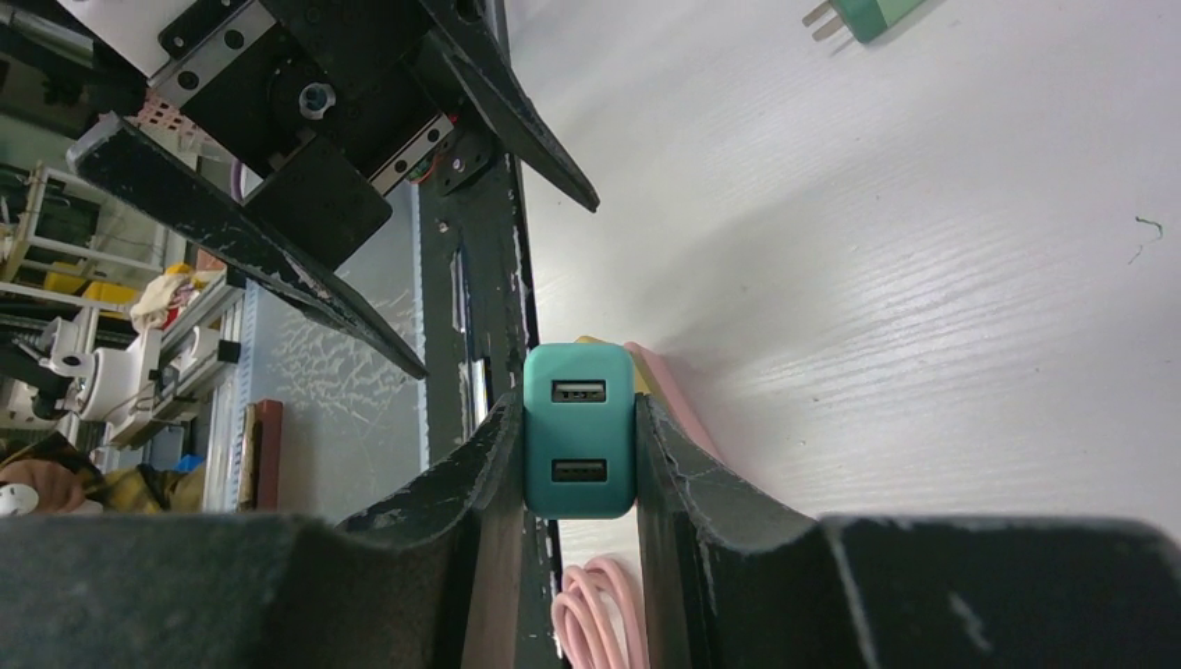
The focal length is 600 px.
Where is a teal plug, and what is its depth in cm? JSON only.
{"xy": [580, 375], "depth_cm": 13.7}
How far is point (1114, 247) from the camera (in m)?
0.222
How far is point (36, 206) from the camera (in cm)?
403.2
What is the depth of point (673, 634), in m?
0.070
